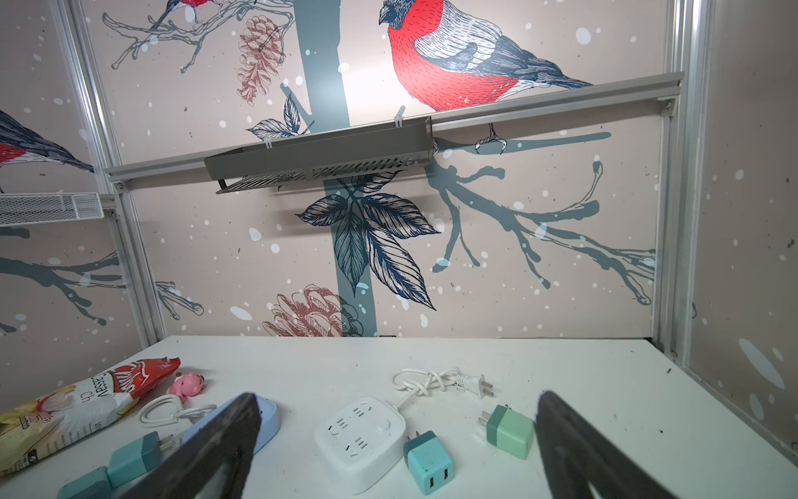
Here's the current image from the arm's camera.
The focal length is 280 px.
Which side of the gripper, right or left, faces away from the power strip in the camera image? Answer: right
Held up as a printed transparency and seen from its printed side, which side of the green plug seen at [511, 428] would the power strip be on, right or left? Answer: left
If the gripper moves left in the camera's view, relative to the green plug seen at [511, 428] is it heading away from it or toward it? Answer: away from it
